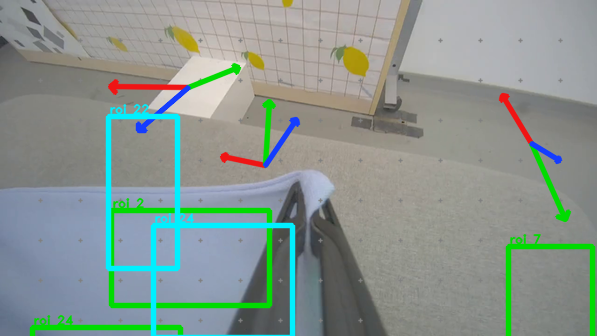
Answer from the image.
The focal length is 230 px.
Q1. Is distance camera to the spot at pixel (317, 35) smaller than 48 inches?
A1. Yep.

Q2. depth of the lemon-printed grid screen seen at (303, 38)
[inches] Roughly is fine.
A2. 26 inches.

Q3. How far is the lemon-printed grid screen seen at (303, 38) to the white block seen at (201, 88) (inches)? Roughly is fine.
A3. 14 inches.

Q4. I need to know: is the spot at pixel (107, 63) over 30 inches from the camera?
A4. Yep.

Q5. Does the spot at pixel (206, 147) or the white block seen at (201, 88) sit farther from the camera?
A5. The white block seen at (201, 88).

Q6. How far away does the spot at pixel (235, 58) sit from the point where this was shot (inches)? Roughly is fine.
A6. 31 inches.

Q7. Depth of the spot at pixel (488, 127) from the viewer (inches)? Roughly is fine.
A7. 31 inches.

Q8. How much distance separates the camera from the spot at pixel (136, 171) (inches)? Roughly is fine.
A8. 12 inches.

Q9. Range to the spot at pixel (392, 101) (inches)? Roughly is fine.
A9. 31 inches.

